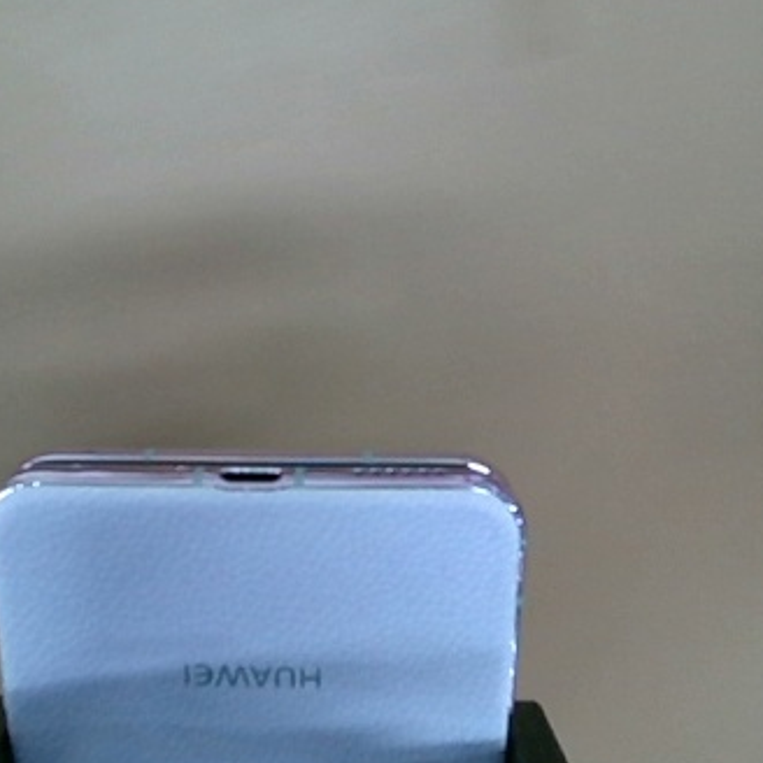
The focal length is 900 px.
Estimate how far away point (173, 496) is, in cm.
12.2
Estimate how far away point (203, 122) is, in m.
0.35
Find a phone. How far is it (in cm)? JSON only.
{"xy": [259, 647], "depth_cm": 12.8}
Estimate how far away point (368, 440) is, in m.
0.41
